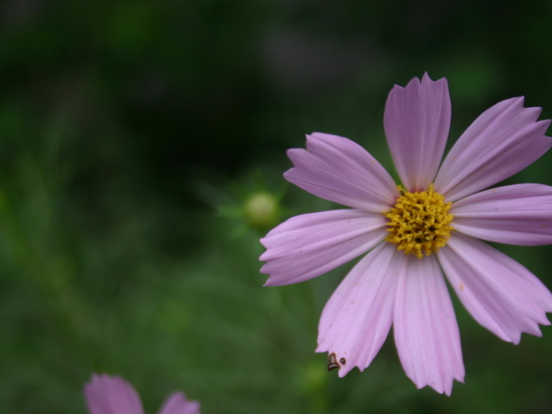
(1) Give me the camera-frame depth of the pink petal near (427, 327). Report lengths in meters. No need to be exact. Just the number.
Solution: 0.15
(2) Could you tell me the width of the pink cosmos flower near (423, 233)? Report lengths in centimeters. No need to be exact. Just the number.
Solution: 6
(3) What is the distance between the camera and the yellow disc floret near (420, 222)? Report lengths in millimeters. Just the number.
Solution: 153
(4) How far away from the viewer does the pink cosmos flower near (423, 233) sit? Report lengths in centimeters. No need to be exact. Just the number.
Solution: 15
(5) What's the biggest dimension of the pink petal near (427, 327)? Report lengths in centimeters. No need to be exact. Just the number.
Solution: 3
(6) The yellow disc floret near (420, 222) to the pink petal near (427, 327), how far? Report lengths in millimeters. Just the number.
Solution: 22
